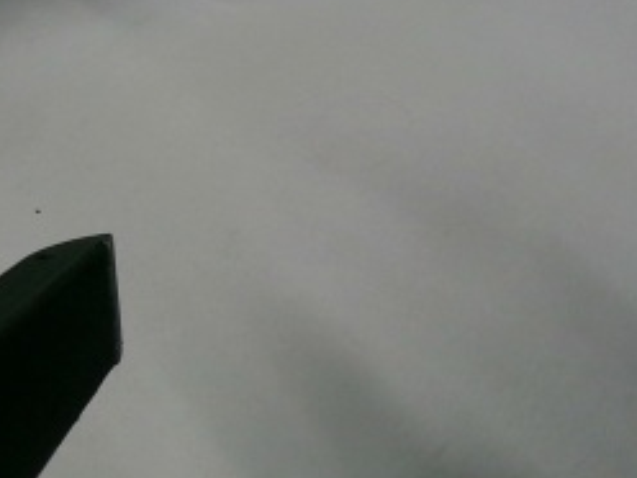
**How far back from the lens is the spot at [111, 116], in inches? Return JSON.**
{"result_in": 10.1}

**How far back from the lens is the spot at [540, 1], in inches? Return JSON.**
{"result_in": 8.8}

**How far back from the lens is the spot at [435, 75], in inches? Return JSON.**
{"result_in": 8.5}

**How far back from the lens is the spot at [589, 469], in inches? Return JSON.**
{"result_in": 5.3}

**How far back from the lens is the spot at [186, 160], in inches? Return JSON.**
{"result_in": 9.0}

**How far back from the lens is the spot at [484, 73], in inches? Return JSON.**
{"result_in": 8.3}

